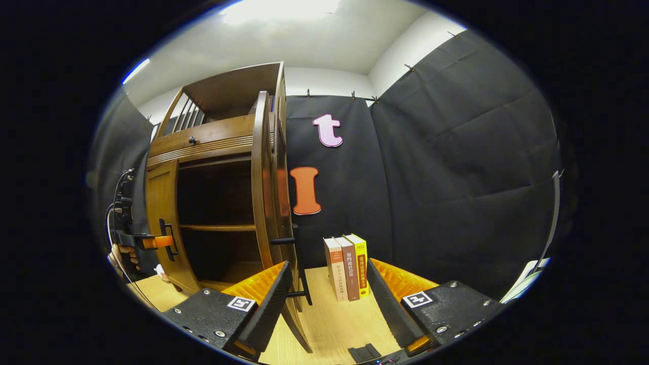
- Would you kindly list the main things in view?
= Cabinet, books, two letters, black cloth, gripper jaws, wooden surface.
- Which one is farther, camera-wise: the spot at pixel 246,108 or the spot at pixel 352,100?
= spot at pixel 352,100
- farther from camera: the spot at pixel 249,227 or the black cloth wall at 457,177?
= black cloth wall at 457,177
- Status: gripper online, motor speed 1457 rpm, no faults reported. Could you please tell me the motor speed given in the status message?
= The motor speed is 1457 rpm.
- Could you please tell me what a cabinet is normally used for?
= It is normally used for storing things.
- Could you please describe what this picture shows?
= A fisheye view shows a gripper's two jaws over a light wooden surface, with a brown wooden cabinet, a few upright books, and black cloth behind them bearing two colourful letters.
